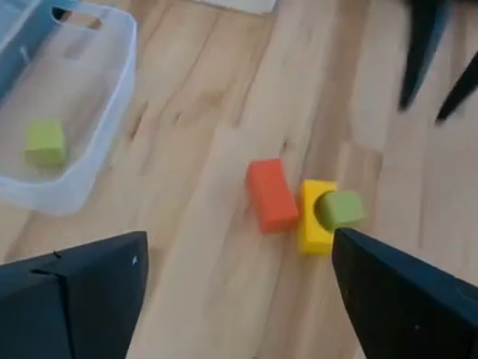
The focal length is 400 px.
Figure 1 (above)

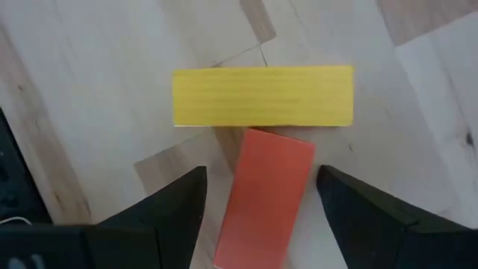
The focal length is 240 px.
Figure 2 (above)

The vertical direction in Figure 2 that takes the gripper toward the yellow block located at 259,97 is up.
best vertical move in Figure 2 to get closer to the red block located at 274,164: up
